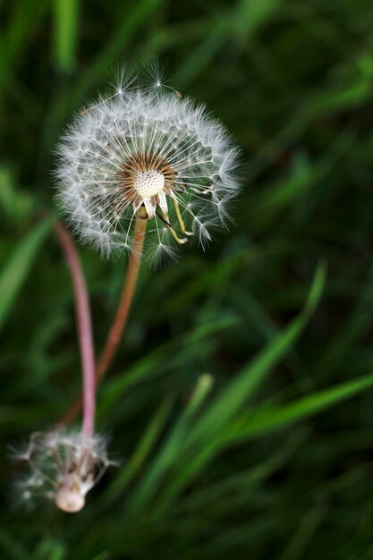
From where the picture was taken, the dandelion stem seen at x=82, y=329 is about 24.8 centimetres away.
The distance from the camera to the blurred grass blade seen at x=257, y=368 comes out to 31.6 centimetres.
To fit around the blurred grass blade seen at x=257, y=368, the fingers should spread 0.5 centimetres.
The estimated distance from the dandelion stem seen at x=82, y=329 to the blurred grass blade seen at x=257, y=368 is 8.1 centimetres.
